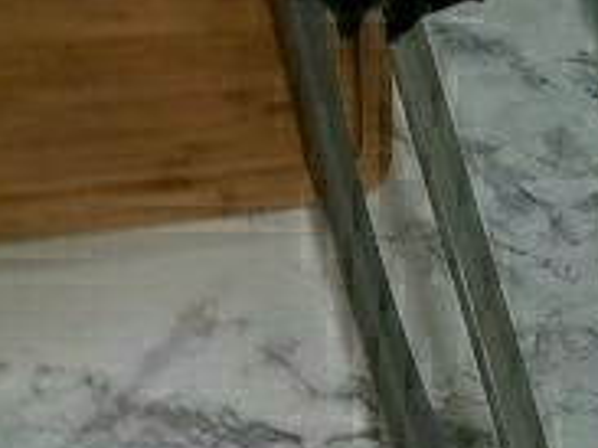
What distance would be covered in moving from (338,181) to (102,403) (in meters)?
0.136

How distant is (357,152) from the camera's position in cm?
45.3

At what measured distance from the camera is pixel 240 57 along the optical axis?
446mm

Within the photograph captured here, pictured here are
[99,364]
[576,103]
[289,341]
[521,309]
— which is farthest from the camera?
[576,103]

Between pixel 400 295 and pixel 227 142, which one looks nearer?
pixel 227 142

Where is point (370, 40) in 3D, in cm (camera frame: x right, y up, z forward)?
(3.3, 8.4, 46.3)

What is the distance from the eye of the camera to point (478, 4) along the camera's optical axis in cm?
51.0

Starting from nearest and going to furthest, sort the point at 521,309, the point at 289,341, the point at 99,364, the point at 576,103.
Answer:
the point at 99,364, the point at 289,341, the point at 521,309, the point at 576,103

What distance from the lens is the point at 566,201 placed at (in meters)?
0.507

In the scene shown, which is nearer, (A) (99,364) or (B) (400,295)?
(A) (99,364)

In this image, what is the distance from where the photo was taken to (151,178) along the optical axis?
0.422m

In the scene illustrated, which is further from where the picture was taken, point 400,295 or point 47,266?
point 400,295

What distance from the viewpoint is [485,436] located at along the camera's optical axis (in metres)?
0.468

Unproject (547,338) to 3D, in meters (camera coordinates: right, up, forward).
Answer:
(0.115, -0.053, 0.489)

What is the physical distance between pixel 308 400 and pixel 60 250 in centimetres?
12.6

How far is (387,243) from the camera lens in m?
0.471

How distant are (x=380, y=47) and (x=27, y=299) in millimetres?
194

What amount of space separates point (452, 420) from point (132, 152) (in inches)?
7.37

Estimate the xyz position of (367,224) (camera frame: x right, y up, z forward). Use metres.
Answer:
(0.029, 0.000, 0.432)

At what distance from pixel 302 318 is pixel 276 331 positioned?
14 mm

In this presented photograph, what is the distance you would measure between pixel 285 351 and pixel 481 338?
0.313 feet

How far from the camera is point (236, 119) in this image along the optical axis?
44.0 centimetres

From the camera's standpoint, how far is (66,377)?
412mm
